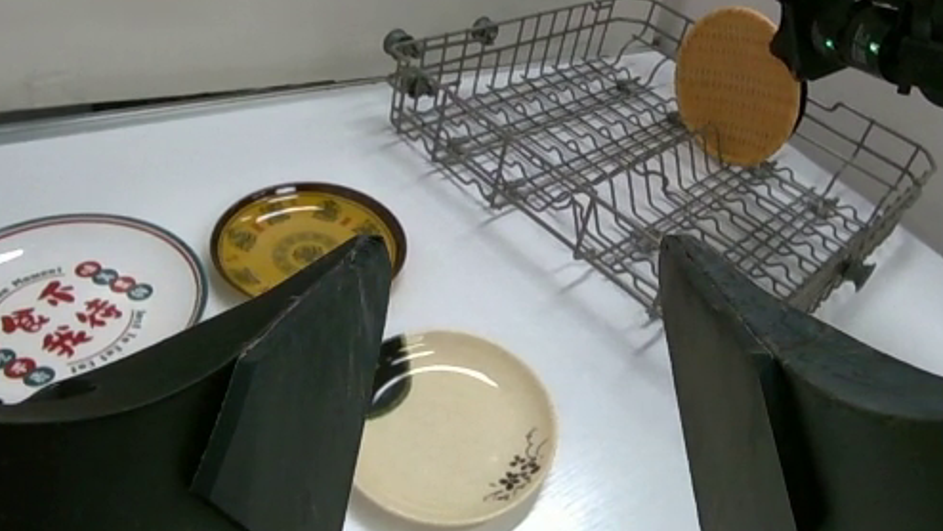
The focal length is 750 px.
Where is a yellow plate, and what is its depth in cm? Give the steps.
Pixel: (279, 230)
Endpoints: (210, 249), (395, 221)
Apparent size = sqrt((395 - 210)^2 + (249 - 221)^2) = 187 px
Real size ≈ 14.7 cm
Depth = focal length * real size / apparent size = 750 * 14.7 / 187 = 59.0 cm
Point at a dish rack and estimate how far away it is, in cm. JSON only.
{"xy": [546, 111], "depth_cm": 86.9}
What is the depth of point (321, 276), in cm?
11.7
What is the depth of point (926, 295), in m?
0.761
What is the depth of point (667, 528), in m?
0.483
